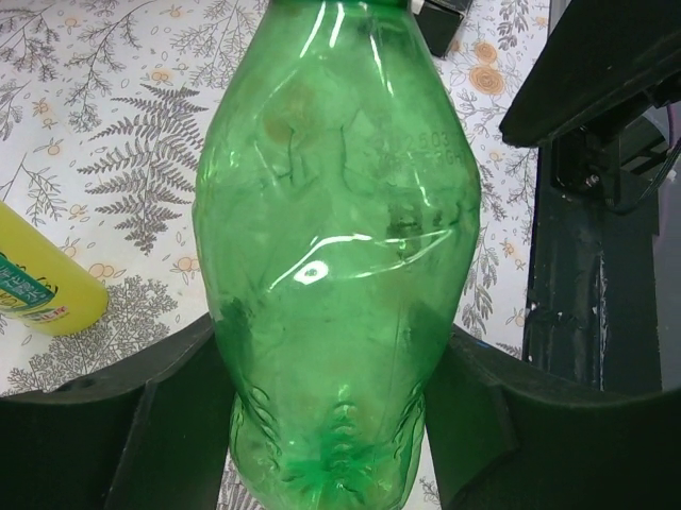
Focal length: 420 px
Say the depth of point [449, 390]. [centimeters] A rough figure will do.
approximately 10 centimeters
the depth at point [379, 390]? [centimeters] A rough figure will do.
approximately 10 centimeters
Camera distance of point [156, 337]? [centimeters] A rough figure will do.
approximately 28 centimeters
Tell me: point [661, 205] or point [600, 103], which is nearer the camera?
point [600, 103]
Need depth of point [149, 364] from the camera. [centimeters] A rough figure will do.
approximately 9 centimeters
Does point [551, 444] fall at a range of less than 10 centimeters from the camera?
yes
